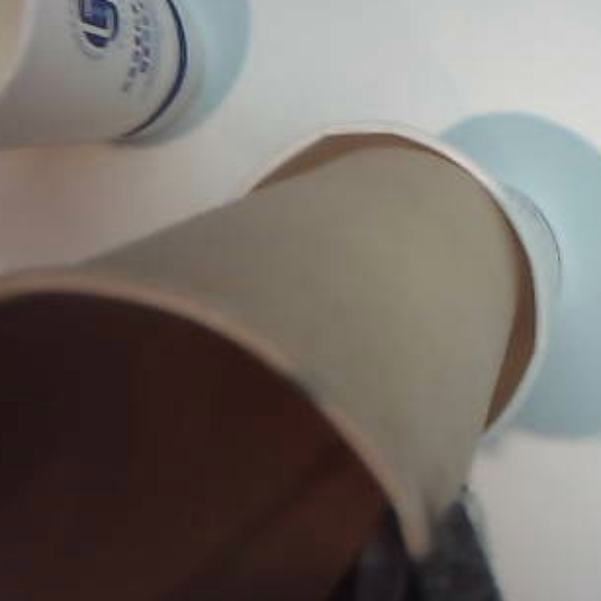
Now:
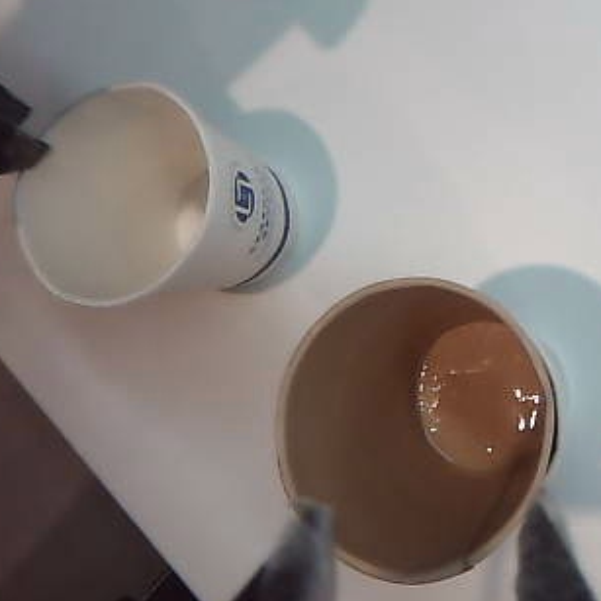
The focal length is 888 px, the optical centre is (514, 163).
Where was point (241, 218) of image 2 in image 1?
[96, 41]
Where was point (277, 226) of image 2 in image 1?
[166, 56]
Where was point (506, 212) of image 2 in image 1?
[469, 33]
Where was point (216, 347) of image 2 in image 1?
[113, 214]
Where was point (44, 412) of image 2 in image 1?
out of view
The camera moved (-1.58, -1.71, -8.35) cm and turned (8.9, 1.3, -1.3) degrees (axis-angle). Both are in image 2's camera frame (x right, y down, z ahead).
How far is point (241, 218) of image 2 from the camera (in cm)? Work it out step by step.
Same point in image 1: (96, 41)
Lens distortion: small
With the camera's turn undone = (96, 41) rotated by (-8.9, -1.3, 1.3) degrees = (77, 169)
Shift in x = 77 − 241 = -164 px
Pixels from centre = 77 − 514 = -437 px
Depth = (focal length × move right − pixels from centre × move ahead) / shift = (888 × (-1.58) − (-437) × (-8.35)) / (-164) = (-1403.04 − 3648.95) / (-164) = -5051.99 / (-164) = 30.8 cm
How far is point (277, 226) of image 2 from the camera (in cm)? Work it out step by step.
Same point in image 1: (166, 56)
Lens distortion: small
With the camera's turn undone = (166, 56) rotated by (-8.9, -1.3, 1.3) degrees = (146, 186)
Shift in x = 146 − 277 = -131 px
Pixels from centre = 146 − 514 = -368 px
Depth = (focal length × move right − pixels from centre × move ahead) / shift = (888 × (-1.58) − (-368) × (-8.35)) / (-131) = (-1403.04 − 3072.8) / (-131) = -4475.84 / (-131) = 34.2 cm
